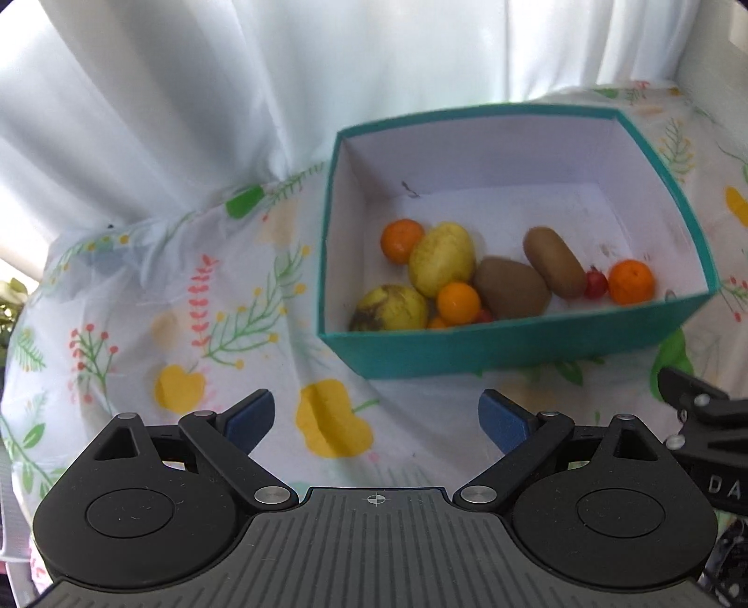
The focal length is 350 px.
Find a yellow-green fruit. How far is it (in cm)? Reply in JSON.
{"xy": [442, 258], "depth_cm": 27.3}
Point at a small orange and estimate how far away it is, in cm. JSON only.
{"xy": [401, 235], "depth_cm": 31.8}
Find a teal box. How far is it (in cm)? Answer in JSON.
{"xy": [499, 171], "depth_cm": 33.8}
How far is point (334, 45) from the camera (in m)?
0.30
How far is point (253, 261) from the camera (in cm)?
39.4
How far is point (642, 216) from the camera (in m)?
0.26
